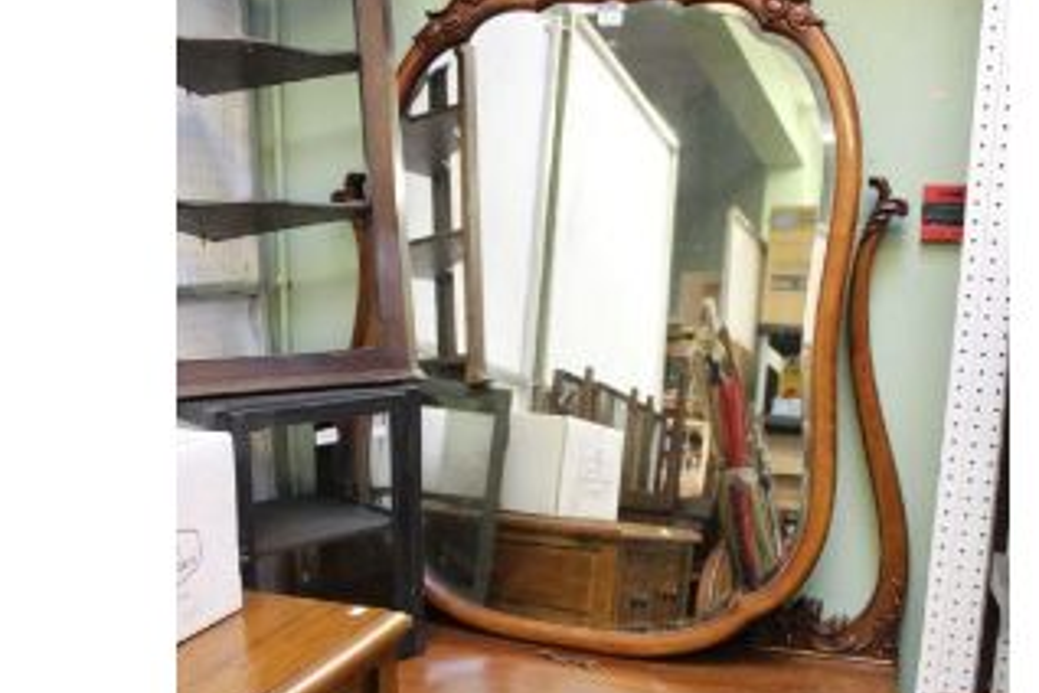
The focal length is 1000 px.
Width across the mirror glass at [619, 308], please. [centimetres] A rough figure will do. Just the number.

69

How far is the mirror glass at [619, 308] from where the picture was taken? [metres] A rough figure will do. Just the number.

1.76

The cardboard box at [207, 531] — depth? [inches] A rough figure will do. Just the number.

50

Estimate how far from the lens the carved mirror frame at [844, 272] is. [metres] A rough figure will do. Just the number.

1.65

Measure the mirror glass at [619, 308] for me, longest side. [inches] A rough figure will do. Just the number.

43

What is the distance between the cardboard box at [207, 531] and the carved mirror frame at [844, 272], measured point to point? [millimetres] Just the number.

1062

